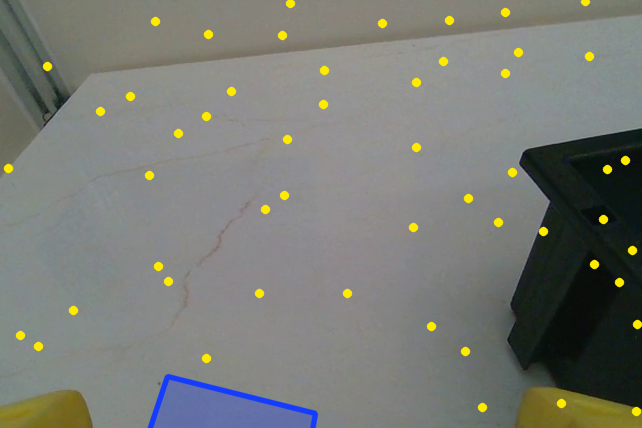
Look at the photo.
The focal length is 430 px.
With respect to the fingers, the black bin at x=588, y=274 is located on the right.
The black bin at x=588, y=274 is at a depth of 5 inches.
